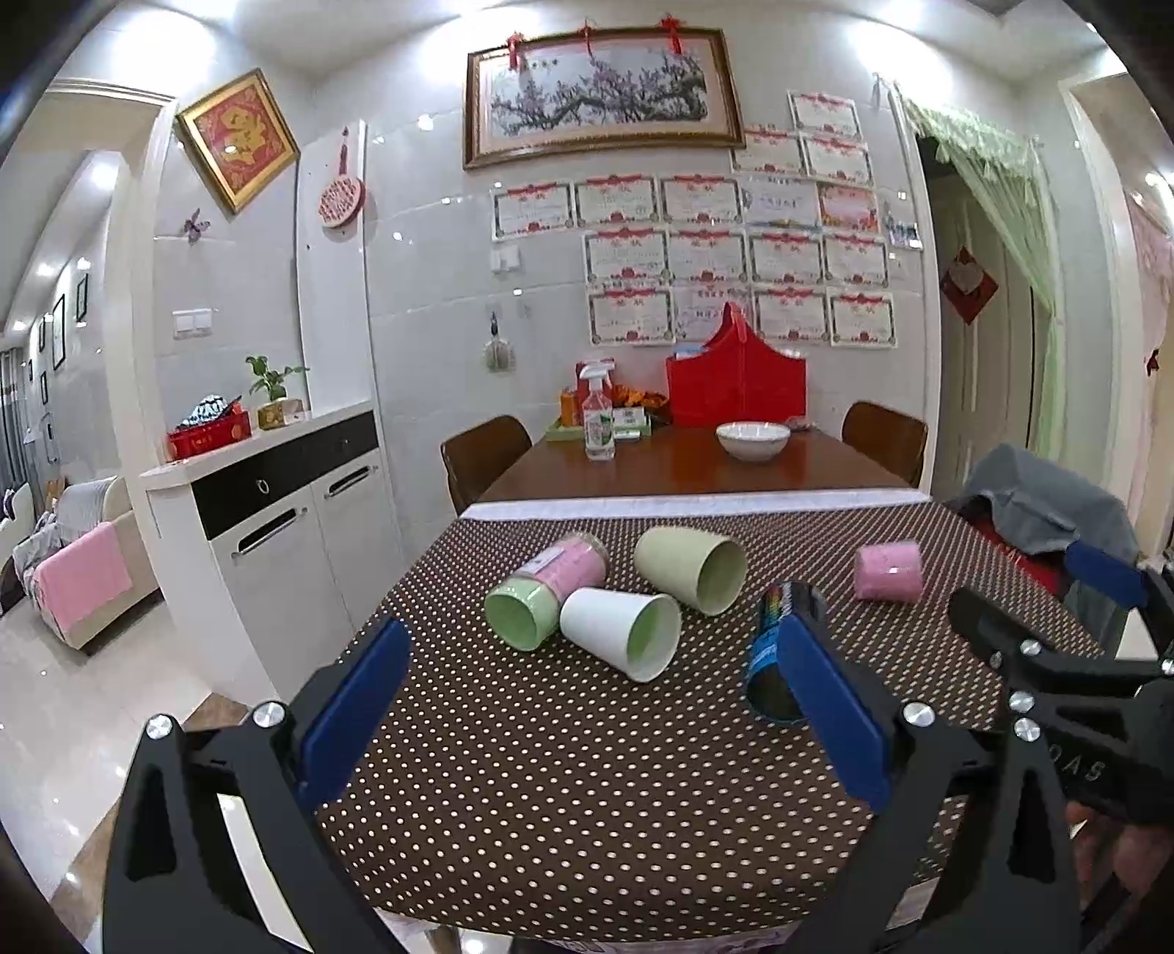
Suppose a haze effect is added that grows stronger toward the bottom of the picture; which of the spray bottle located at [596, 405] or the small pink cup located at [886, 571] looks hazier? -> The small pink cup
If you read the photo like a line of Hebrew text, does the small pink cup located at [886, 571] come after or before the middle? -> Before
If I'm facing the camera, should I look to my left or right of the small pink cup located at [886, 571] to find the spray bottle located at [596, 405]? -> Right
